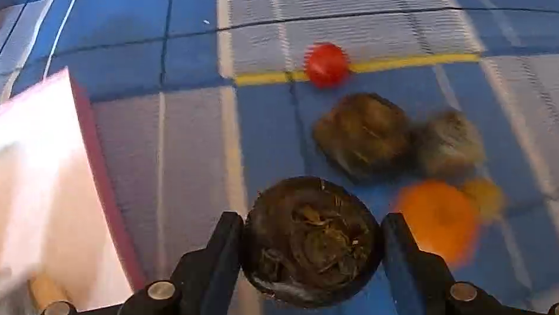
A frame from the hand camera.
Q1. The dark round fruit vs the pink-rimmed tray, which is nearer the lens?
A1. the dark round fruit

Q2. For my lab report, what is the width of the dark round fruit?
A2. about 4.1 centimetres

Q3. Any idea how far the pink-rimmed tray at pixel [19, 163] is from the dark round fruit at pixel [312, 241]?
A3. about 19.4 centimetres

